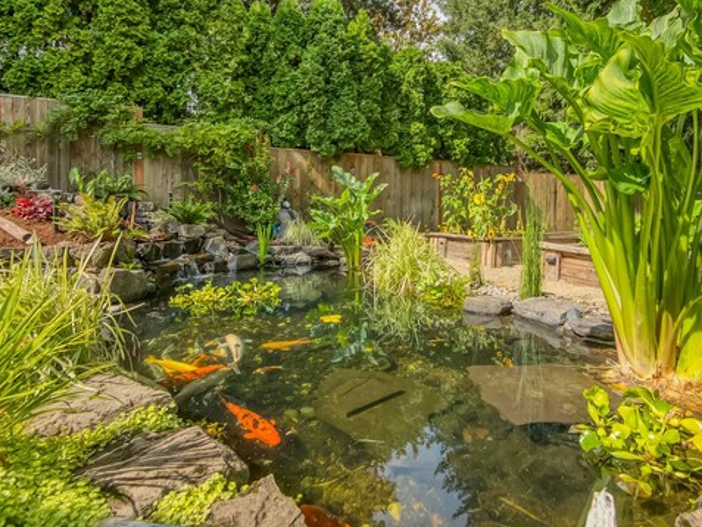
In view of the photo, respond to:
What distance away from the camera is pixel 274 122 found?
9.04m

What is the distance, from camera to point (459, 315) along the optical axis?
432cm

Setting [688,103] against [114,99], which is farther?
[114,99]

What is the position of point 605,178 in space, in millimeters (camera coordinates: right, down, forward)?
(1349, -447, 2279)

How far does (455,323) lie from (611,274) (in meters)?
1.74

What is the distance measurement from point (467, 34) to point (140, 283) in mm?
15500

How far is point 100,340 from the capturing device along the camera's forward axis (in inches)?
107

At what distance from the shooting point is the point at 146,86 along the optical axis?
815cm

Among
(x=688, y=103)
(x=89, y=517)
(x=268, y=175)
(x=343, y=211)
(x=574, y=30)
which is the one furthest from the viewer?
(x=268, y=175)

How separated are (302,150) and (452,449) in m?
7.89

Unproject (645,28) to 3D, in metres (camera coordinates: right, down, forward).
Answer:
(1.53, -1.22, 2.23)

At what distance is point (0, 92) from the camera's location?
7.20m

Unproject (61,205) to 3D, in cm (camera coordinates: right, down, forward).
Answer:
(-331, -67, 536)

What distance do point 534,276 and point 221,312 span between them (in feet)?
10.1

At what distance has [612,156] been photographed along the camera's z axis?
2366 millimetres

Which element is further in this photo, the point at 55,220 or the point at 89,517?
the point at 55,220

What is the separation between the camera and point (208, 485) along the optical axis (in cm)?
153

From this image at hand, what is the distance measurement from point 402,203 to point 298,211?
8.20ft

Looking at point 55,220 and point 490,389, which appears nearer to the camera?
point 490,389

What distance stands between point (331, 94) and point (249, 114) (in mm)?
1694

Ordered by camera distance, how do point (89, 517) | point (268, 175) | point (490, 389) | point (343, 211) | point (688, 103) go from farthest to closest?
point (268, 175) → point (343, 211) → point (490, 389) → point (688, 103) → point (89, 517)

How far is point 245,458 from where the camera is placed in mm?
1885

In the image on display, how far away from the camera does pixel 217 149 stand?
7.68 metres
